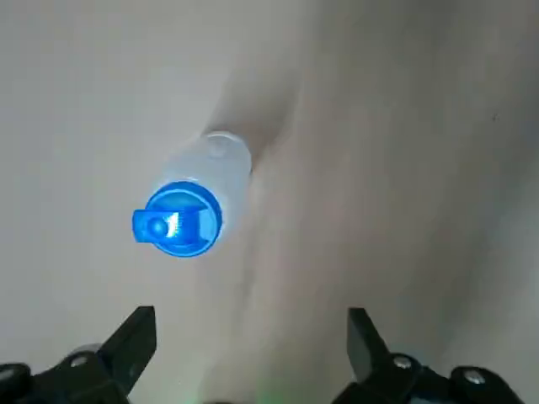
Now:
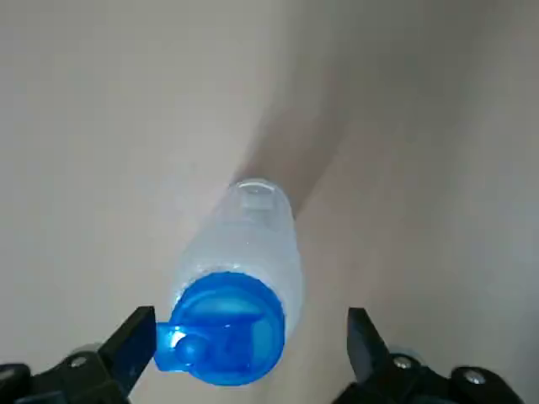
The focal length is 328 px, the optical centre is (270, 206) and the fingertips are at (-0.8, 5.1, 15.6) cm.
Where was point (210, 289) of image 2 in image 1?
[172, 189]
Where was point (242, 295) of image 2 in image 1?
[193, 195]
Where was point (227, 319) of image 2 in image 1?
[183, 208]
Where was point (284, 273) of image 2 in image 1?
[226, 188]
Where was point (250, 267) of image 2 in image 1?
[201, 180]
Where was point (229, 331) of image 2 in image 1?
[183, 215]
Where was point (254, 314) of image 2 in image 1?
[200, 206]
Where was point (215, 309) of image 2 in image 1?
[175, 202]
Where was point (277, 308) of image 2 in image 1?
[215, 205]
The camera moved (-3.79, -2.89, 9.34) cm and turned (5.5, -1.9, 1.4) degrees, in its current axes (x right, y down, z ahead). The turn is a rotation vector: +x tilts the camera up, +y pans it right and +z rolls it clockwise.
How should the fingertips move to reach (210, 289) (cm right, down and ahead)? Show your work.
In image 1: (172, 189)
Lens distortion: small
Corrected for the turn = (172, 189) rotated by (-5.5, 1.9, -1.4) degrees = (184, 223)
Shift in y = 223 - 289 = -66 px
Pixels from centre = 223 - 206 = 17 px
Depth = (focal length × move down - pixels from centre × move ahead) / shift = (328 × (-2.89) - 17 × 9.34) / (-66) = (-947.92 - 158.78) / (-66) = -1106.7 / (-66) = 16.8 cm
Right of the camera = (x - centre x) × depth / focal length = (210 - 270) × 16.8 / 328 = -3.1 cm
Down from the camera = (y - centre y) × depth / focal length = (289 - 206) × 16.8 / 328 = 4.3 cm
From the fingertips = (right, down, depth) - fingertips = (-3.1, 4.3, 16.8) - (-0.8, 5.1, 15.6) = (-2.3, -0.8, 1.2) cm
If I closed now, would that point be between the fingertips? maybe
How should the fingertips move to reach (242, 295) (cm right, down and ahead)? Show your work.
In image 1: (193, 195)
Lens distortion: small
Corrected for the turn = (193, 195) rotated by (-5.5, 1.9, -1.4) degrees = (204, 228)
Shift in y = 228 - 295 = -67 px
Pixels from centre = 228 - 206 = 22 px
Depth = (focal length × move down - pixels from centre × move ahead) / shift = (328 × (-2.89) - 22 × 9.34) / (-67) = (-947.92 - 205.48) / (-67) = -1153.4 / (-67) = 17.2 cm
Right of the camera = (x - centre x) × depth / focal length = (242 - 270) × 17.2 / 328 = -1.5 cm
Down from the camera = (y - centre y) × depth / focal length = (295 - 206) × 17.2 / 328 = 4.7 cm
From the fingertips = (right, down, depth) - fingertips = (-1.5, 4.7, 17.2) - (-0.8, 5.1, 15.6) = (-0.7, -0.4, 1.6) cm
If I closed now, would that point be between the fingertips? no
